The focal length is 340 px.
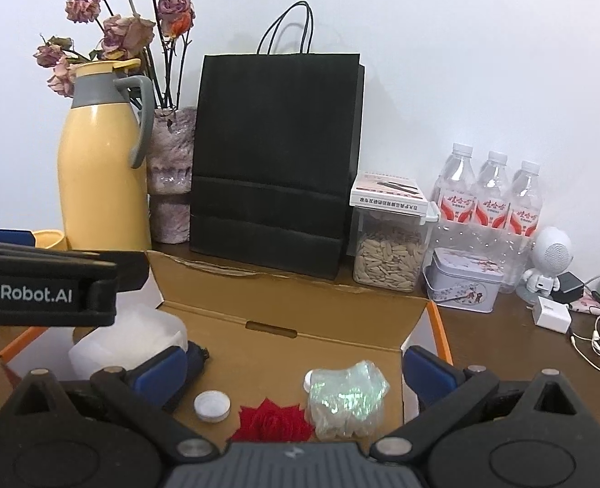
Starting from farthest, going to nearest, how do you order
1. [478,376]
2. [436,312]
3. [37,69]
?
[37,69], [436,312], [478,376]

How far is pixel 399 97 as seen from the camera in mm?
510

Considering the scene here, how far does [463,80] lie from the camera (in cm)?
46.9

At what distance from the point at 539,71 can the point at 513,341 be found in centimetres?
44.8

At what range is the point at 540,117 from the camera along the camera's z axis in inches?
17.55

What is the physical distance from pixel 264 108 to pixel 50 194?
75.9 cm

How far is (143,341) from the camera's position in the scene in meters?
0.232

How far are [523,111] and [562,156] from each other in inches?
4.29

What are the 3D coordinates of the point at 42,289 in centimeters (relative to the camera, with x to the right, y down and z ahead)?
(-8.4, 1.3, 8.7)

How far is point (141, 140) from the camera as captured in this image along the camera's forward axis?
39.5cm

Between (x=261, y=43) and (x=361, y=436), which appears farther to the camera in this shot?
(x=261, y=43)

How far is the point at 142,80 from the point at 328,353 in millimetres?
401

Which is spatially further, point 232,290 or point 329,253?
point 329,253

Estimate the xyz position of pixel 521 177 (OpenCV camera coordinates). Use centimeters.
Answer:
(36.5, -11.5, 47.0)

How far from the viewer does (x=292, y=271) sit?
0.524 metres

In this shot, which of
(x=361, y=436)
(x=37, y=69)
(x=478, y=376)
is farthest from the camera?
(x=37, y=69)

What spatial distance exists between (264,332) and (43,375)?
1.014 ft

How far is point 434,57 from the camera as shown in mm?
470

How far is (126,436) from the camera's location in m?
0.051

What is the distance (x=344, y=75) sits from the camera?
0.413 m

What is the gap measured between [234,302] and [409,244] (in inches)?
9.97

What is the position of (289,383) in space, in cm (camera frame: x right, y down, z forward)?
(-0.9, 13.0, 29.9)

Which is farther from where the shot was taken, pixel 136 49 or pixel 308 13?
pixel 308 13
